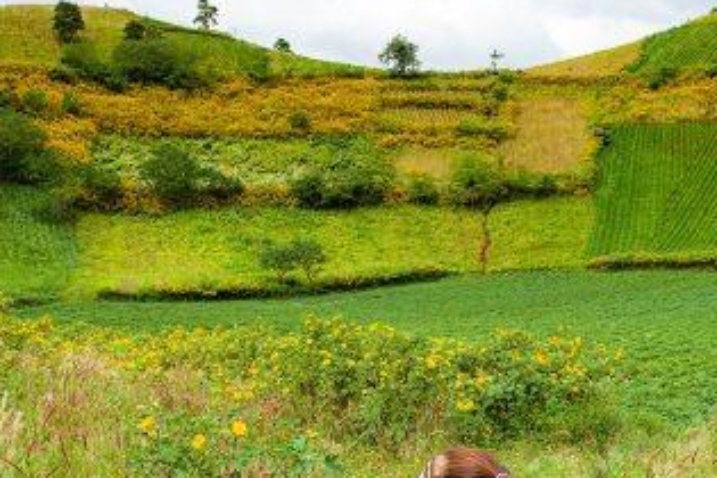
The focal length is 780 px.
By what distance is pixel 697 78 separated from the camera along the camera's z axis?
56.0 m

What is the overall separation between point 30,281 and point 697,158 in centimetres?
3767

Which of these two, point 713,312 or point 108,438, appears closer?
point 108,438

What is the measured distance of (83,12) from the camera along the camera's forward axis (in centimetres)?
6817

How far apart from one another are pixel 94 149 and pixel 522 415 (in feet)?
138

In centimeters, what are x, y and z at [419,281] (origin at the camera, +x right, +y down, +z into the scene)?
(296, 211, 3761)

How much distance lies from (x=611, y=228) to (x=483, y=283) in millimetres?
10534

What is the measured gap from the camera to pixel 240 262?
37862mm

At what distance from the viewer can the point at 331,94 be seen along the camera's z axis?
5845cm

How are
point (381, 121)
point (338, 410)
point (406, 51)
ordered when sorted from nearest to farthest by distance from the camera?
point (338, 410)
point (381, 121)
point (406, 51)

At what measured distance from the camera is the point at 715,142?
48.5 meters

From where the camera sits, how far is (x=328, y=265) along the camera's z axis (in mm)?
38084

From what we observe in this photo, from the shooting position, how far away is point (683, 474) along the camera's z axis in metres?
5.25

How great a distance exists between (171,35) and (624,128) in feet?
128

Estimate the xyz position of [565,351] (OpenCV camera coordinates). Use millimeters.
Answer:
(2941, 1619, 10970)

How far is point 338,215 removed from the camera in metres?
44.1

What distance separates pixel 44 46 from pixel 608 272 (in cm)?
4527

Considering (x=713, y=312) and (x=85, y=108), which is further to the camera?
(x=85, y=108)

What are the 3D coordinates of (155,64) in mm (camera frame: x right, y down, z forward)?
(-14471, -12232, 56840)

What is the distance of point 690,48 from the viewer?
208 ft

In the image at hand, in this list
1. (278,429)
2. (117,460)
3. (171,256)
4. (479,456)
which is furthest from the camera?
(171,256)

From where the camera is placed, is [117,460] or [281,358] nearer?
[117,460]

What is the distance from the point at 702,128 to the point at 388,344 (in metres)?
45.6
